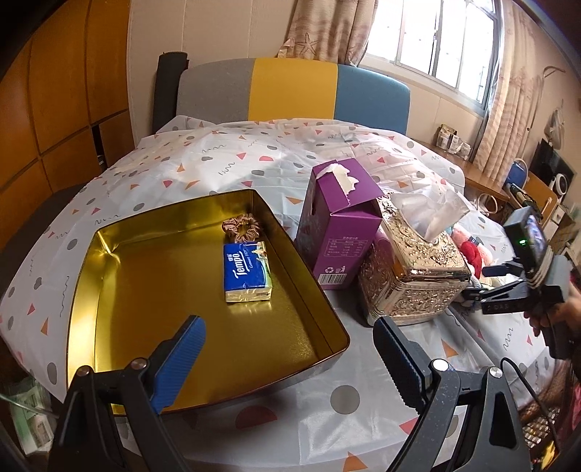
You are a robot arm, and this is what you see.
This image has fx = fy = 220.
### A crop window starts centred on the image; to bring it closer to the gold tin located at 410,277, should it slide right or left?
right

### If I push the gold tin located at 410,277 from its left side, will it move toward the centre or away from the centre of the photo?
away from the centre

